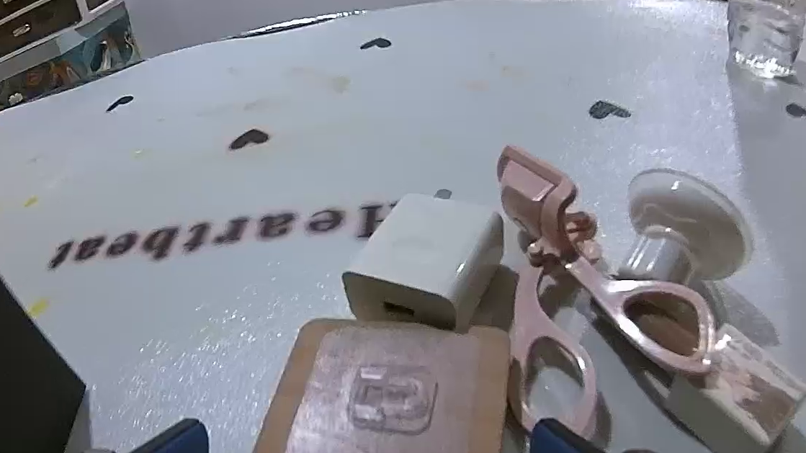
<question>In pixel coordinates where y counts downward from the top row, which of the pink eyelash curler or the pale rectangular block at pixel (736, 397) has the smaller y value?</question>
<answer>the pink eyelash curler</answer>
<question>Looking at the front of a transparency of this image, is the white cube charger on the right or left of the pale rectangular block at pixel (736, 397)?</question>
<answer>left</answer>
<question>If the image is split into two equal columns numbered 0 and 1 from the left, which holds the pink eyelash curler, column 0 or column 1?</question>
<answer>column 1</answer>
<question>To carry something from the pink eyelash curler over to the pale rectangular block at pixel (736, 397), which direction in the camera image does the arm travel, left or right?</question>
<answer>right</answer>
